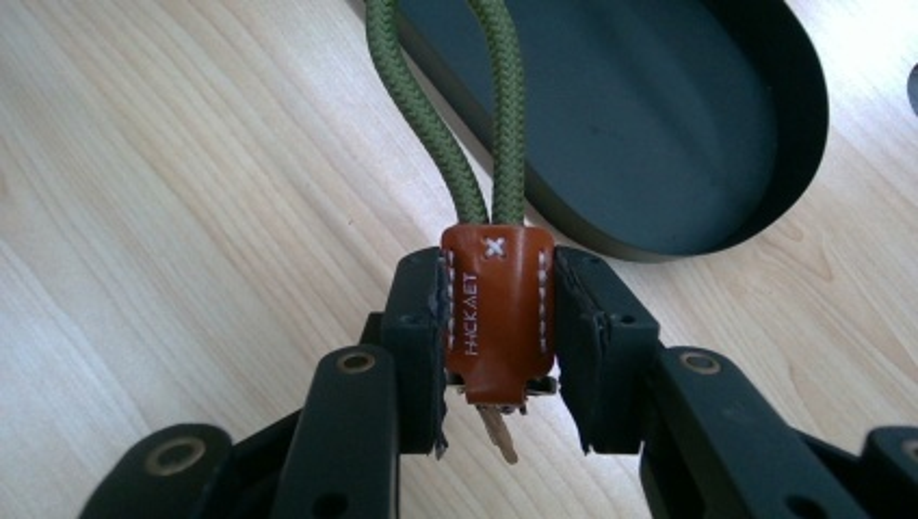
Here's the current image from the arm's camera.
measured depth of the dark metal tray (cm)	24
